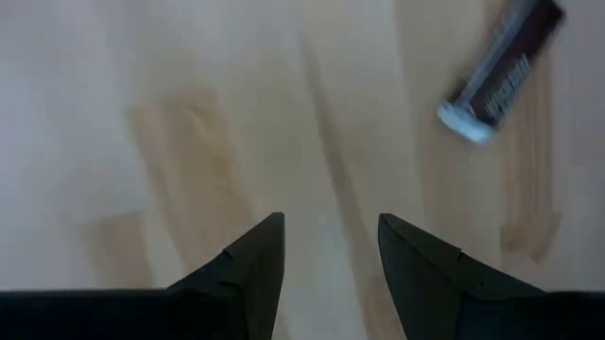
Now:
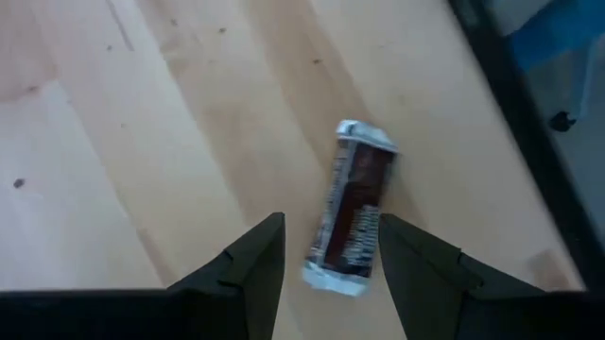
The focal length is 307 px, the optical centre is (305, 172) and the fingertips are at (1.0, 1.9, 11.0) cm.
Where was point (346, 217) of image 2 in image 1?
[501, 64]
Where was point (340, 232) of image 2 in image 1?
[491, 79]
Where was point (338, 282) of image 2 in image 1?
[470, 128]
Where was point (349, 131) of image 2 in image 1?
out of view
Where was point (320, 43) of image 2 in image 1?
out of view
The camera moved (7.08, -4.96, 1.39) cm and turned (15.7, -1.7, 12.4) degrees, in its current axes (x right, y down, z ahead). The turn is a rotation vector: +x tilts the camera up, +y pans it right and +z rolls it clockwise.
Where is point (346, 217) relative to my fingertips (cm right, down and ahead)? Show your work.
Match in image 1: (501, 64)
Lens distortion: small
With the camera's turn undone = (501, 64) rotated by (-15.7, 1.7, -12.4) degrees = (482, 113)
Disparity in x = 482 - 346 = 136 px
Pixels from centre = 482 - 305 = 177 px
Depth = (focal length × move right - pixels from centre × move ahead) / disparity = (307 × 7.08 - 177 × 1.39) / 136 = (2173.56 - 246.03) / 136 = 1927.53 / 136 = 14.2 cm
Right of the camera = (x - centre x) × depth / focal length = (346 - 305) × 14.2 / 307 = 1.9 cm
Down from the camera = (y - centre y) × depth / focal length = (217 - 172) × 14.2 / 307 = 2.1 cm
From the fingertips = (right, down, depth) - fingertips = (1.9, 2.1, 14.2) - (1.0, 1.9, 11.0) = (0.9, 0.2, 3.2) cm
Is that point where the fingertips would close? no
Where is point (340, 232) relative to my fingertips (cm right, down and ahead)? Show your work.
Match in image 1: (491, 79)
Lens distortion: small
With the camera's turn undone = (491, 79) rotated by (-15.7, 1.7, -12.4) degrees = (477, 128)
Disparity in x = 477 - 340 = 137 px
Pixels from centre = 477 - 305 = 172 px
Depth = (focal length × move right - pixels from centre × move ahead) / disparity = (307 × 7.08 - 172 × 1.39) / 137 = (2173.56 - 239.08) / 137 = 1934.48 / 137 = 14.1 cm
Right of the camera = (x - centre x) × depth / focal length = (340 - 305) × 14.1 / 307 = 1.6 cm
Down from the camera = (y - centre y) × depth / focal length = (232 - 172) × 14.1 / 307 = 2.8 cm
From the fingertips = (right, down, depth) - fingertips = (1.6, 2.8, 14.1) - (1.0, 1.9, 11.0) = (0.6, 0.9, 3.1) cm
Is that point where the fingertips would close? no
